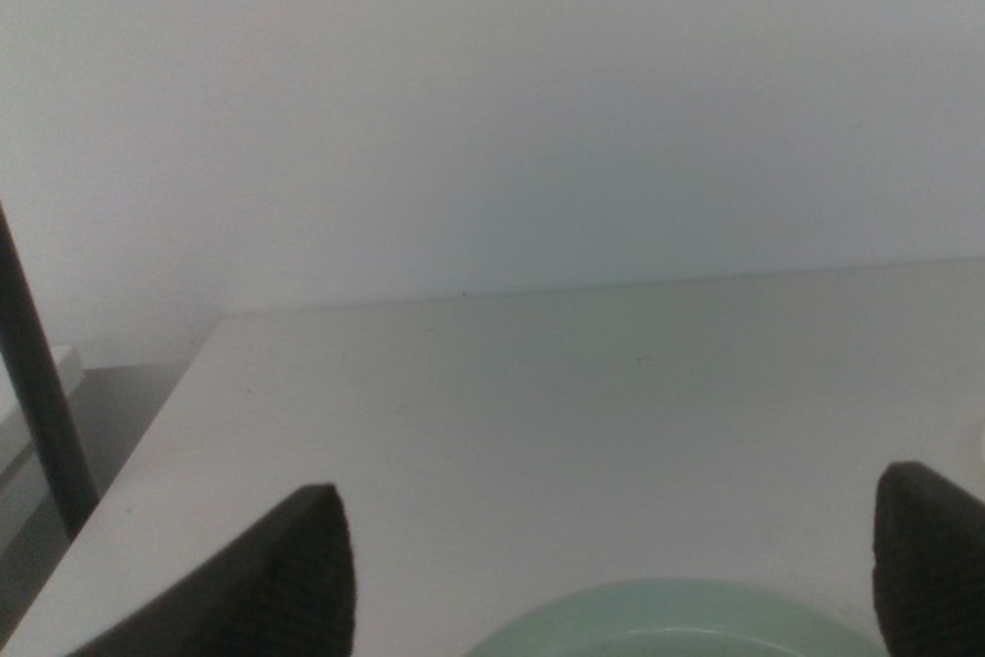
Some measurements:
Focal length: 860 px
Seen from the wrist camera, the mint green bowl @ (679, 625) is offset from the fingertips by 1.2 in right.
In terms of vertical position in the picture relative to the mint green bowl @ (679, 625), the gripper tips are further up.
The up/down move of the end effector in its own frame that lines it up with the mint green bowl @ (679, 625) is 6.6 in down.
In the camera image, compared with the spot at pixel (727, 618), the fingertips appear higher.
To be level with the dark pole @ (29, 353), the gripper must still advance 10.0 in.
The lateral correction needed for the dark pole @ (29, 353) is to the left.
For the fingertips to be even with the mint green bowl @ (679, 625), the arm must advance 7.0 in.
